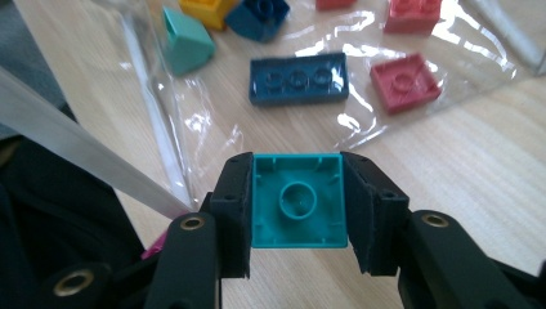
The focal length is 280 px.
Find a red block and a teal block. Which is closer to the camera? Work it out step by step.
Red block: at (404, 83), depth ≈ 17.4 cm
Teal block: at (298, 197), depth ≈ 9.6 cm
Compare the depths: 9.6 < 17.4
Closer to the camera: teal block
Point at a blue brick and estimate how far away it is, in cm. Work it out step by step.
Pixel: (298, 80)
Edges: (250, 83), (346, 76)
Size in the image = sqrt((346 - 250)^2 + (83 - 76)^2) = 96 px
Actual size ≈ 6.4 cm
Depth = focal length * actual size / size in the image = 280 * 6.4 / 96 = 18.7 cm
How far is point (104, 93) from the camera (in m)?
0.218
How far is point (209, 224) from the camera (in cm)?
6.8
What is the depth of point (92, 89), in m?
0.221
